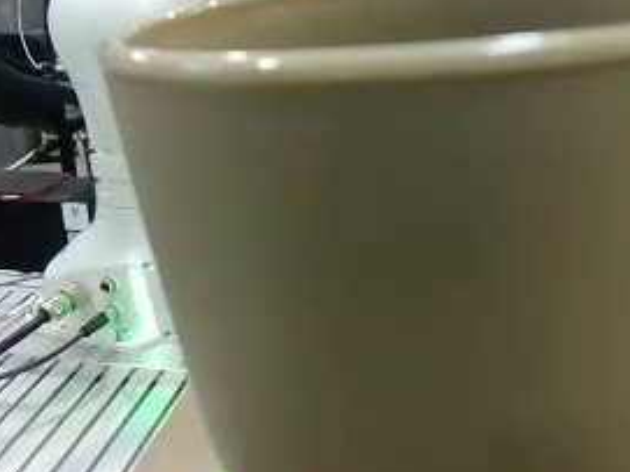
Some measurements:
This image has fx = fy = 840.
Question: From this vantage point, how far off is the point at (586, 156) (inches)? Return JSON.
Answer: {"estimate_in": 2.2}

Question: From this vantage point, how far off is the point at (621, 245) (inches)? Return JSON.
Answer: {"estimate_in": 2.3}

Question: From this vantage point, how far off is the point at (49, 401) (inches)? Return JSON.
Answer: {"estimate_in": 30.4}

Question: From this vantage point, how far off is the point at (135, 370) (inches)? Return JSON.
Answer: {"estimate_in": 32.4}

Question: From this vantage point, how far off is the point at (68, 287) (inches)? Return JSON.
Answer: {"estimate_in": 33.5}

